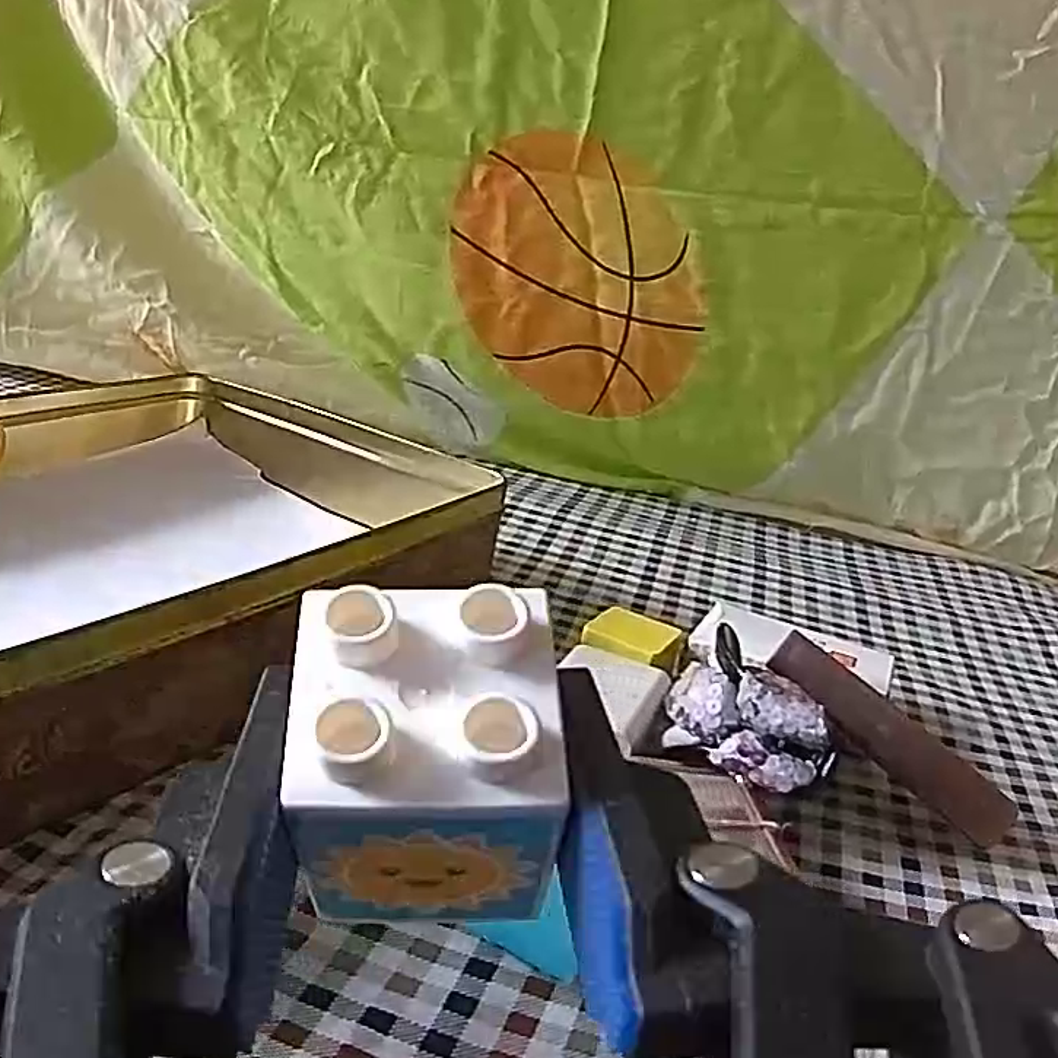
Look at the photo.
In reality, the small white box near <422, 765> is 3.1 cm wide.
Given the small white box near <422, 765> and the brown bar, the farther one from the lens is the brown bar.
